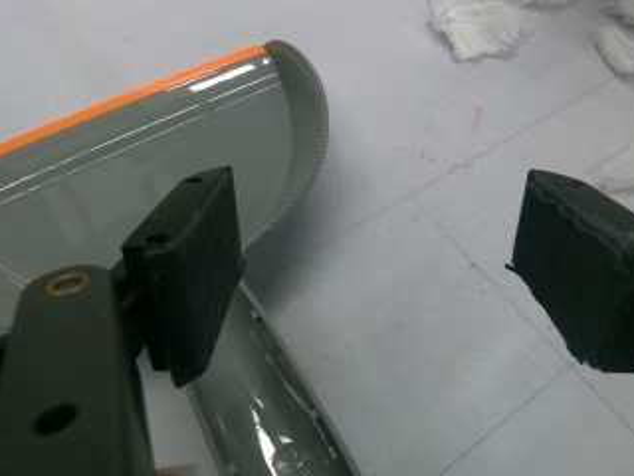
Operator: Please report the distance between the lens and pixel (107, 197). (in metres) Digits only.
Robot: 0.206
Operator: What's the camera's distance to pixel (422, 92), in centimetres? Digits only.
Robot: 22.7
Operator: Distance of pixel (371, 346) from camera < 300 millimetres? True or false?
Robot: True.
